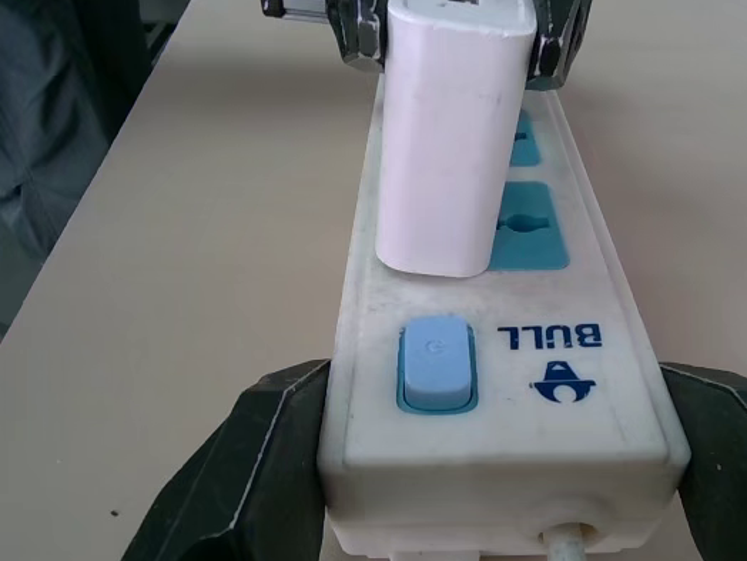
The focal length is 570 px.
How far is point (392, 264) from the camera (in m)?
0.103
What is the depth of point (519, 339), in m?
0.098
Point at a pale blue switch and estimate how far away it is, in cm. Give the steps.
Pixel: (435, 341)
Endpoints: (402, 363), (471, 363)
Apparent size = 471 - 402 = 69 px
Physical size ≈ 1.1 cm
Distance from the camera = focal length × physical size / apparent size = 570 × 1.1 / 69 = 9.1 cm
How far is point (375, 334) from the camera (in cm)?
9.5
